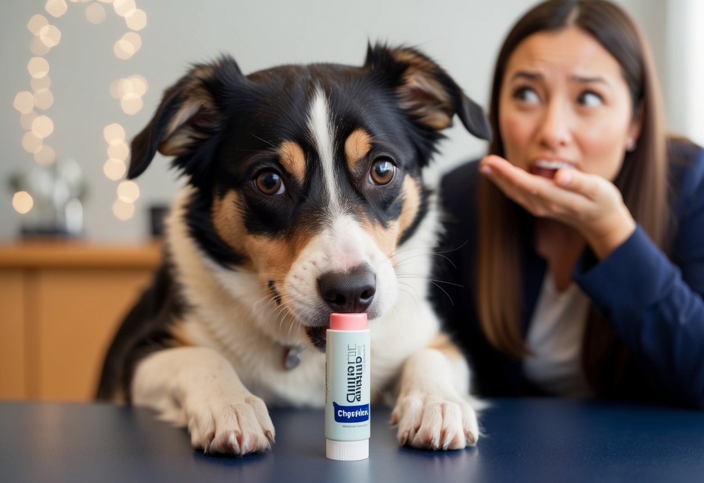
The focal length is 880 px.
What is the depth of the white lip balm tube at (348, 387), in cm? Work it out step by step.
Edges: (349, 313), (347, 460)
Actual size ≈ 7.5 cm
Apparent size = sqrt((349 - 347)^2 + (460 - 313)^2) = 147 px
Depth = focal length * actual size / apparent size = 880 * 7.5 / 147 = 44.9 cm
